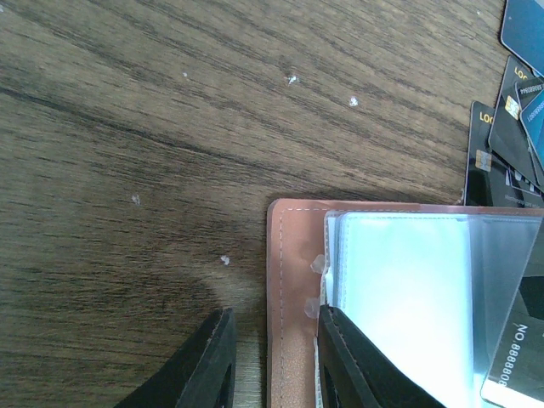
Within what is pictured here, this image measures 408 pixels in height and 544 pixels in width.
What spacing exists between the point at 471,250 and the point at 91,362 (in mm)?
137

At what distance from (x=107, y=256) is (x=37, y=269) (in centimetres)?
1.5

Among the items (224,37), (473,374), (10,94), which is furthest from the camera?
(473,374)

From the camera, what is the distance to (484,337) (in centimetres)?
13.2

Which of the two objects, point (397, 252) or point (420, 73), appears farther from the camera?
point (420, 73)

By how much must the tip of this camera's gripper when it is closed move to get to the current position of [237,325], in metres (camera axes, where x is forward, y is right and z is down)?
(0.005, -0.012, 0.001)

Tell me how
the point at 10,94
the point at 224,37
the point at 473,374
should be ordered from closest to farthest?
the point at 10,94 → the point at 224,37 → the point at 473,374

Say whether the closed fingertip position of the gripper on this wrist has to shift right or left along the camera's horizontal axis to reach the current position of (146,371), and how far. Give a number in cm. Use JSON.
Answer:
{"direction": "left", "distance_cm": 3.5}

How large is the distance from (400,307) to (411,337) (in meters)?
0.013

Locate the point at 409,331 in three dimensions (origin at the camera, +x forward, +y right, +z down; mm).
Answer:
(115, 46, 43)

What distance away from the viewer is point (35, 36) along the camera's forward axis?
81 mm

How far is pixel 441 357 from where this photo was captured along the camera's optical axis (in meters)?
0.121

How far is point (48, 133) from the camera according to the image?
82 mm

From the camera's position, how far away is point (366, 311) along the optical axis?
0.108m

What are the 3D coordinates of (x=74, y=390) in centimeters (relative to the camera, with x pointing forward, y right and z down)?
(8.2, -5.0, 4.6)

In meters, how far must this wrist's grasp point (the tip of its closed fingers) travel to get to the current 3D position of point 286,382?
0.020

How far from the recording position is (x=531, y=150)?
0.165 m

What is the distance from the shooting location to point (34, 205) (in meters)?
0.080

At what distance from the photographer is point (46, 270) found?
8.0 centimetres

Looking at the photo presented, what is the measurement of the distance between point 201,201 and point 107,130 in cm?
3.1

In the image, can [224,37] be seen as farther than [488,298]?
No

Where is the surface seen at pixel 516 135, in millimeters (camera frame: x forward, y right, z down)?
(162, 118, -35)

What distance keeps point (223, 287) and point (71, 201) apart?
0.153 ft

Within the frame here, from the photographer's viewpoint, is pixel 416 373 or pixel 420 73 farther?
pixel 420 73

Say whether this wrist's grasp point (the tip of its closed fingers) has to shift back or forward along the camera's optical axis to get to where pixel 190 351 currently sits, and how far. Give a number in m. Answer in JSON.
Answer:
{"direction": "back", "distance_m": 0.028}

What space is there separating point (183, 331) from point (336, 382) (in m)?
0.044

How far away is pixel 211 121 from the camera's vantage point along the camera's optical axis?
9.9 cm
